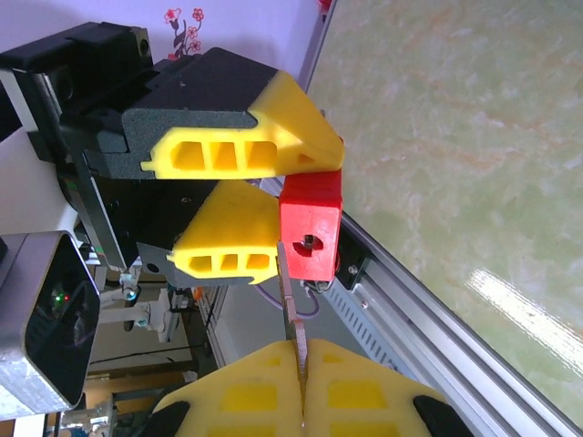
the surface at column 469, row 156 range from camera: 15 inches.
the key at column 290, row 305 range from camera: 4 inches.
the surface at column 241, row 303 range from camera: 34 inches.
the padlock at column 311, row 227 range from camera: 5 inches.
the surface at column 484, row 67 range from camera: 15 inches.
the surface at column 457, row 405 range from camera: 15 inches.
